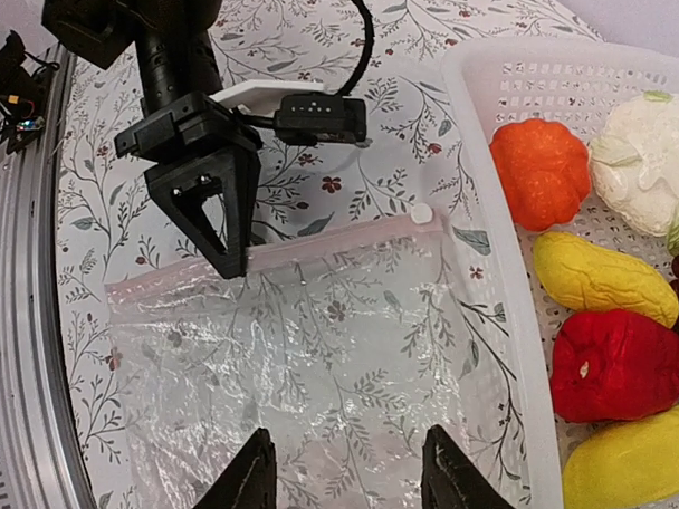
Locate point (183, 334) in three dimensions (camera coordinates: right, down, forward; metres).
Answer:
(-0.116, 0.060, 0.265)

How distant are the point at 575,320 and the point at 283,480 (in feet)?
0.69

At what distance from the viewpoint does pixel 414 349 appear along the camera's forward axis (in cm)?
24.4

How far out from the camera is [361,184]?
301mm

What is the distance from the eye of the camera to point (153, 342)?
265mm

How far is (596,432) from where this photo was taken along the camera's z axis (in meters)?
0.17

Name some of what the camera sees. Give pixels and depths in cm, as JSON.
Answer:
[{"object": "bag", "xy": [308, 353], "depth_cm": 25.1}, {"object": "small white slider", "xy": [421, 214], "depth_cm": 28.4}]

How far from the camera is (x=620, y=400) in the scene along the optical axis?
0.15m

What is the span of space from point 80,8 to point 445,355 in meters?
0.34

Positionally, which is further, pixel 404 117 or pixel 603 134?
pixel 404 117

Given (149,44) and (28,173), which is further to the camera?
(28,173)

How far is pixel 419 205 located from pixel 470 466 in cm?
23.4

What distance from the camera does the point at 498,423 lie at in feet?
0.71

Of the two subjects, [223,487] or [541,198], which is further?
[541,198]

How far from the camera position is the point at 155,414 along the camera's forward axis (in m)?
0.24

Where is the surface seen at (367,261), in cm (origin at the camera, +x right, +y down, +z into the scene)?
(2.0, 0.5, 27.3)

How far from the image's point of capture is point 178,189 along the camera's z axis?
0.717ft

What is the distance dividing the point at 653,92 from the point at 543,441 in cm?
26.9
